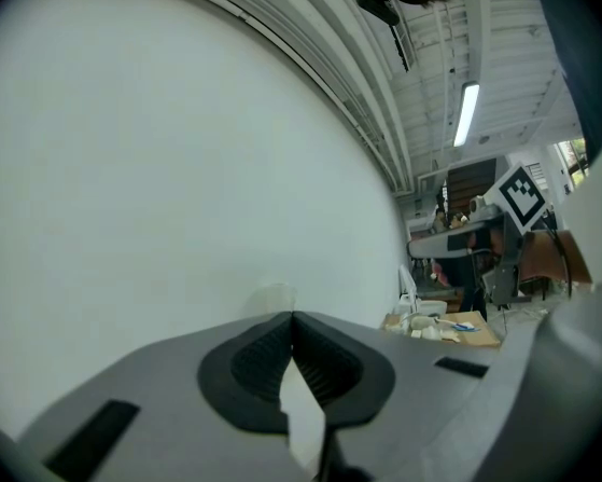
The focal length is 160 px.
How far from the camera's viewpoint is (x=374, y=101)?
105.0cm

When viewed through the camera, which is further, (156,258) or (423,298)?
(423,298)

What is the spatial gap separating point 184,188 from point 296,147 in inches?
19.42

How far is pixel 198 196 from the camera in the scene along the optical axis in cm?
28.7

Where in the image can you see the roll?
[271, 299]

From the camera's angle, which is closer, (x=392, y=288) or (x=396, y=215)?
(x=392, y=288)

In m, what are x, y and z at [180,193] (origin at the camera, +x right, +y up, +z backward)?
(-0.231, 0.090, -0.258)

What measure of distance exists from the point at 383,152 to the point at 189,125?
7.802 ft

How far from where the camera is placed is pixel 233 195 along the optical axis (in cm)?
35.4

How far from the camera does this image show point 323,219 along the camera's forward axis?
670 millimetres

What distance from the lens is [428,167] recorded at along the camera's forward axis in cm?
253.5

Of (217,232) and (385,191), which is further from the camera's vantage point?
(385,191)

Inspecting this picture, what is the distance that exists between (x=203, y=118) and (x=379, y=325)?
1.533 metres

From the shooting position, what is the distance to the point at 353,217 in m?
0.976

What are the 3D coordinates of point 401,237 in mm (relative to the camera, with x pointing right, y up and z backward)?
(2060, 53, -3089)

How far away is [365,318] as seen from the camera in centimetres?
90.3

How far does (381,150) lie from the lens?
74.50 inches

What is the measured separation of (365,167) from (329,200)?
1.155 meters
